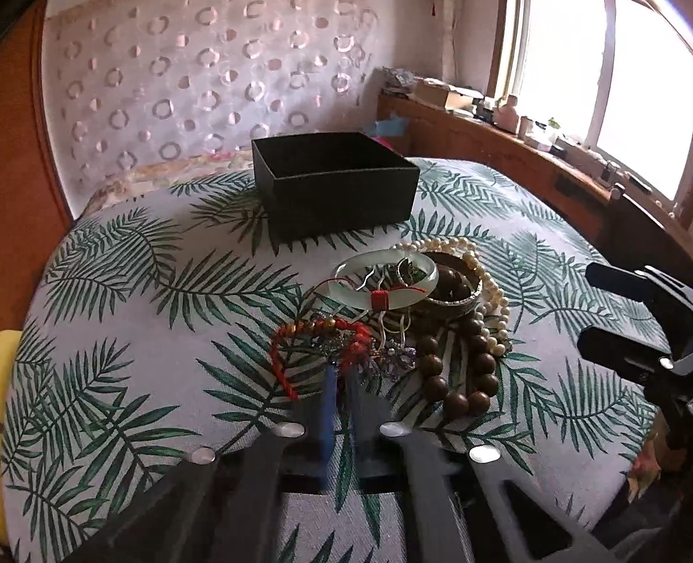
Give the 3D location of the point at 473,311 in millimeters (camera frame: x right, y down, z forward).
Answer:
(83, 19, 174)

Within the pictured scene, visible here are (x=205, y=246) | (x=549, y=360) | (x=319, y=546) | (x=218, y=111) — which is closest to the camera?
(x=319, y=546)

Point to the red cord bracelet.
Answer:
(323,335)

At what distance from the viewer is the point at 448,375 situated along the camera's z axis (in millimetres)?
152

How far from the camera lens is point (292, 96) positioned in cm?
168.9

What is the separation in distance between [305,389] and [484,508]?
0.110 metres

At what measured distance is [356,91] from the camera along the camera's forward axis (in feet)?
6.011

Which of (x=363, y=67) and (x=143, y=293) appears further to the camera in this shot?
(x=363, y=67)

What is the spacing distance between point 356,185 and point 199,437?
20.0 centimetres

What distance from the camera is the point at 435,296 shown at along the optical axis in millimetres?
178

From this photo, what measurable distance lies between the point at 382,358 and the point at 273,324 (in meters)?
0.069

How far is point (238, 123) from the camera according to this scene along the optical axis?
1.670m

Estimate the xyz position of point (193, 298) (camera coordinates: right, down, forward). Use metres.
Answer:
(-0.106, 0.010, 0.178)

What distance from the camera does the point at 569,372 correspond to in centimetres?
15.5

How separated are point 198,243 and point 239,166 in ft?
3.412

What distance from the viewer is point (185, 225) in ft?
0.793

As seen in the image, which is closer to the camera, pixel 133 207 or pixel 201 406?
pixel 201 406

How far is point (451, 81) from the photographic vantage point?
1634 mm
